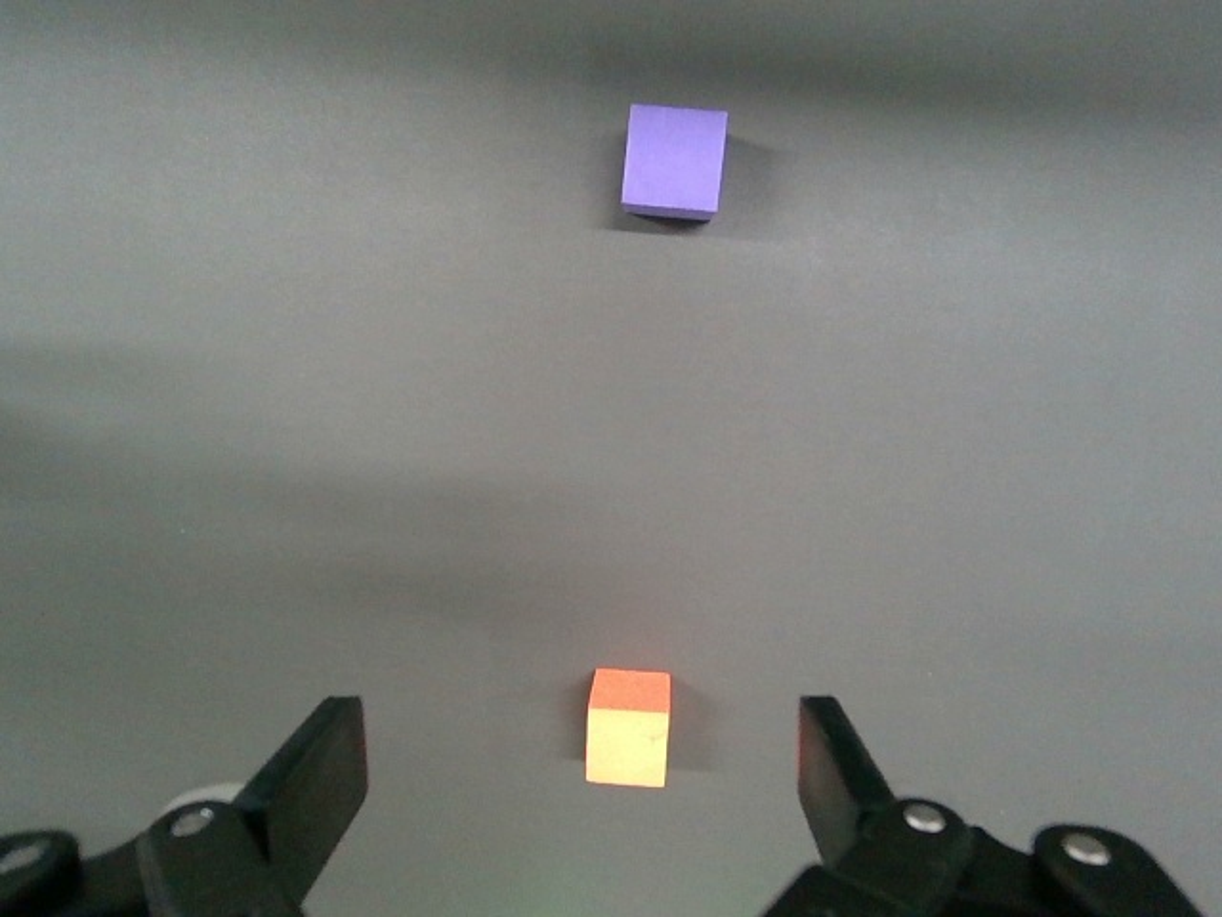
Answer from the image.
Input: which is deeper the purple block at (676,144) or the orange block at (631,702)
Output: As for the purple block at (676,144) and the orange block at (631,702), the farther away is the orange block.
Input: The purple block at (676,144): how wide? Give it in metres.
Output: Measured across, the purple block at (676,144) comes to 0.060 m.
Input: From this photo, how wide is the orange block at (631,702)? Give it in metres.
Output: The orange block at (631,702) is approximately 0.058 m in width.
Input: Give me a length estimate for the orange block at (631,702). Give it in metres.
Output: From one end to the other, the orange block at (631,702) is roughly 0.084 m.
